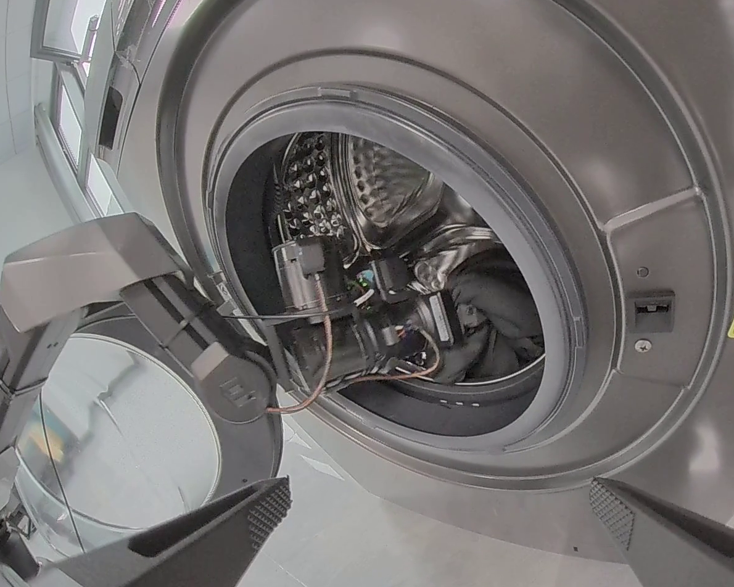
Find the depth of the spot at pixel (x=325, y=444). Tell me briefly.
508 mm or so.

i need the depth for the spot at pixel (x=568, y=576)
Tell me briefly.
I'd estimate 297 mm.

How far does the camera sit from the spot at pixel (x=560, y=375)? Tell me briefly.
Roughly 157 mm from the viewpoint.

Verify: the spot at pixel (x=385, y=567) has smaller depth from the camera than the spot at pixel (x=198, y=446). (yes/no)
No

Could you tell me how far apart the spot at pixel (x=568, y=576) and the spot at pixel (x=325, y=444) really are? Tell me briefly.
Close to 441 mm.

How far away from the viewer does the spot at pixel (x=432, y=487) sit? Tell me briefly.
Looks like 377 mm.

Could you estimate how far the spot at pixel (x=687, y=156) is from the camera? Tell me briefly.
I'd estimate 70 mm.

If I drew a straight line from the spot at pixel (x=432, y=487) to the spot at pixel (x=385, y=567), how long would it be? Tell me briefly.
I get 255 mm.

